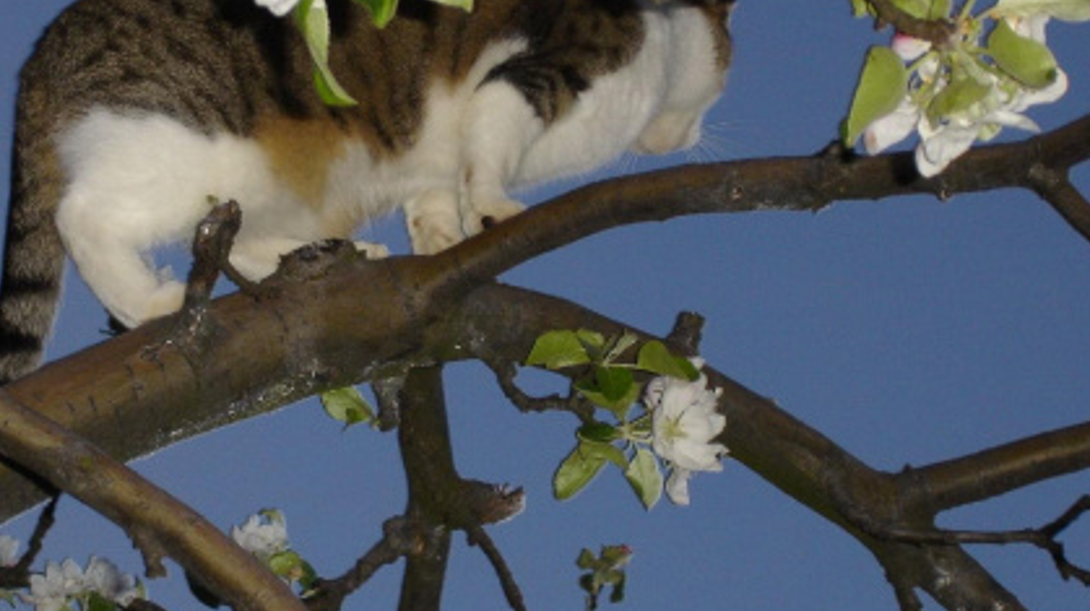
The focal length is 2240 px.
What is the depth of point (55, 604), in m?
1.372
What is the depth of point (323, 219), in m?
1.469
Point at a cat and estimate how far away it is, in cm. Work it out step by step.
Location: (303, 159)
Edge pixels: (16, 180), (729, 45)
Span in pixels = sqrt((729 - 16)**2 + (180 - 45)**2) = 726 px
True span ~ 46.3 cm
Depth = focal length * true span / span in pixels = 2240 * 46.3 / 726 = 142.9 cm
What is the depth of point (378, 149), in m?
1.448
